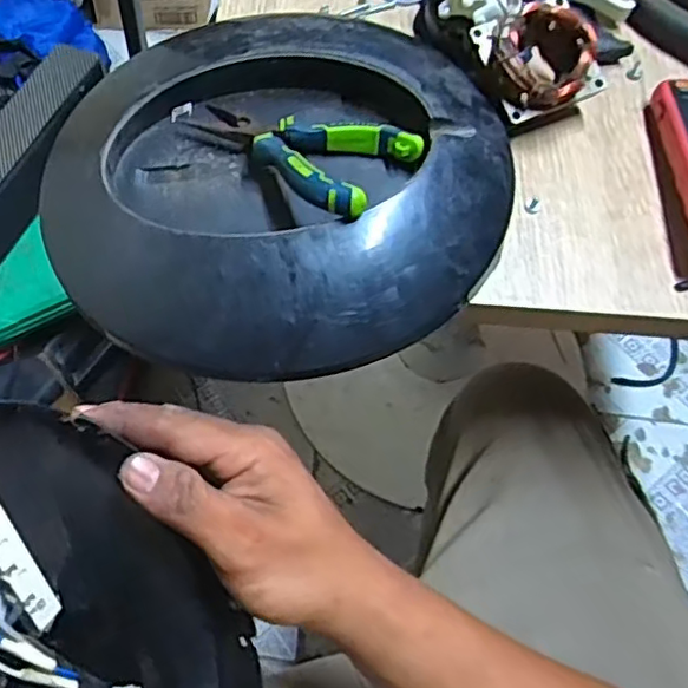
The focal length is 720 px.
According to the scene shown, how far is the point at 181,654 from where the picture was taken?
0.390 meters

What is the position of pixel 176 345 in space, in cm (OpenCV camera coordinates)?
(-10.0, 0.0, 41.7)

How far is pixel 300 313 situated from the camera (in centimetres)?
41.1

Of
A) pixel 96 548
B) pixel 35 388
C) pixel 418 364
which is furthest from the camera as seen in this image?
pixel 418 364

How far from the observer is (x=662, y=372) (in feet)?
4.213

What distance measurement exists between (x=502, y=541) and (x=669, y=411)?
799 mm

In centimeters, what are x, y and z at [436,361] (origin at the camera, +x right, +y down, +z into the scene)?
(12.9, 2.1, 111.0)

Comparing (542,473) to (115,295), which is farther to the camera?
(542,473)

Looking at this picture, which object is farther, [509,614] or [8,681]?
[509,614]

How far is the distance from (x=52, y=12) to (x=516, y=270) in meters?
1.221

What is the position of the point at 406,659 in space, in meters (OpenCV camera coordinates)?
(0.025, 0.142, 0.365)

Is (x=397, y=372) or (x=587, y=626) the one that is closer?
(x=587, y=626)

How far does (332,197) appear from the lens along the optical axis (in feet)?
1.332

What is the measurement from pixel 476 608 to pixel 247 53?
1.425 feet

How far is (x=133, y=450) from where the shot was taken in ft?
1.098

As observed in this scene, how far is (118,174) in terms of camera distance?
0.466 m

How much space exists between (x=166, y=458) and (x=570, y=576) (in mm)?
334

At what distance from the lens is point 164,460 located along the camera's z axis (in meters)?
0.334

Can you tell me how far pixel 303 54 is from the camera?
0.466m

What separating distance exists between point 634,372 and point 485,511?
77.8 centimetres

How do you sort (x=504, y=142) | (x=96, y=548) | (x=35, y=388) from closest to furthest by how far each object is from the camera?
(x=96, y=548)
(x=504, y=142)
(x=35, y=388)

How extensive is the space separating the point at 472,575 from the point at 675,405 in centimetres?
81.6

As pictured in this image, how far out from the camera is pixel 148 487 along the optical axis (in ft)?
1.072
